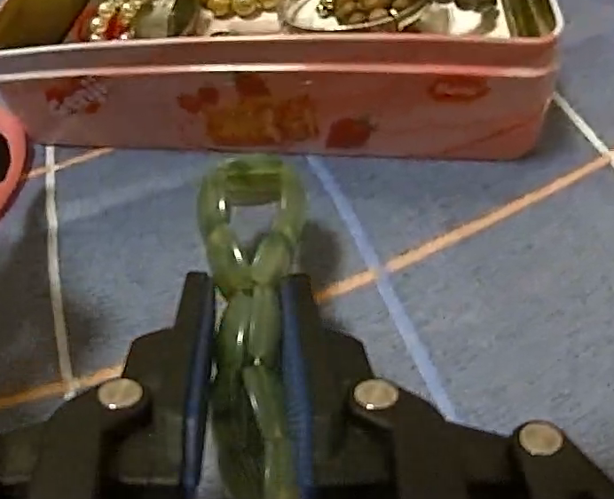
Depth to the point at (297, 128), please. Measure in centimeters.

16.7 centimeters

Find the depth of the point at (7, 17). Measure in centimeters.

17.1 centimeters

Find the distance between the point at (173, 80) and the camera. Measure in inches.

6.1 inches

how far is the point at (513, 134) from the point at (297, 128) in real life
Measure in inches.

2.7 inches

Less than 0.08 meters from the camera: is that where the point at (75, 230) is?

No

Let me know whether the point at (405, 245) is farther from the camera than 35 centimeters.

No

